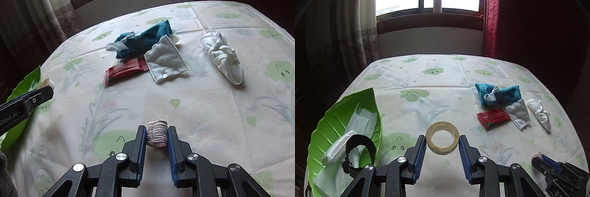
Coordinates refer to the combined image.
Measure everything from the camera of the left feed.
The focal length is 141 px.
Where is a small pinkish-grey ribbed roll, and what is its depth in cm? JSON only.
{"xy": [157, 136], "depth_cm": 11.4}
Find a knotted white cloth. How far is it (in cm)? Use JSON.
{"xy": [223, 56], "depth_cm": 14.8}
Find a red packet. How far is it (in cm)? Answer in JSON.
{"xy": [124, 72], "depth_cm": 19.7}
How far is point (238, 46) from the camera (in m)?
0.190
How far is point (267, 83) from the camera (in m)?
0.134
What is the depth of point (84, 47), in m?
0.339
